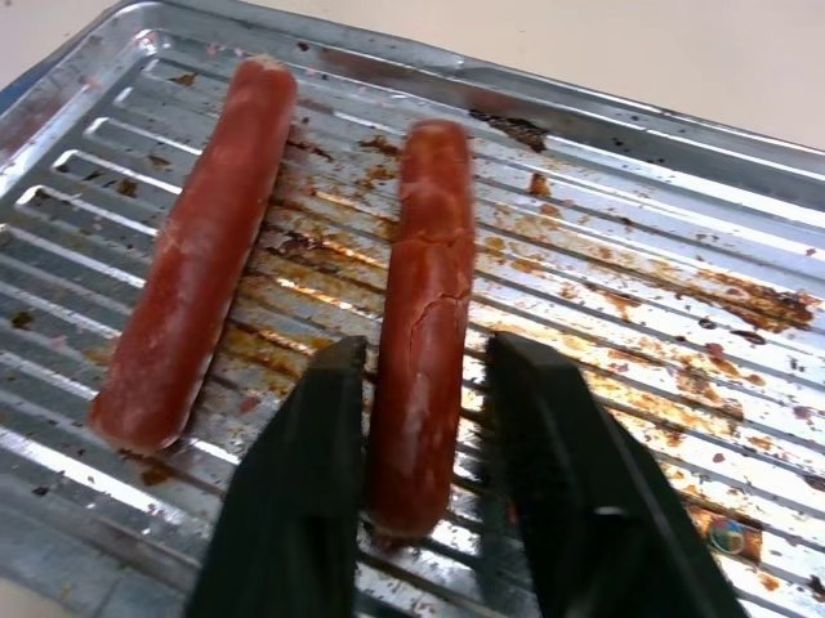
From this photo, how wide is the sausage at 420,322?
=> 0.015 m
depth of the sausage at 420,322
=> 0.093 m
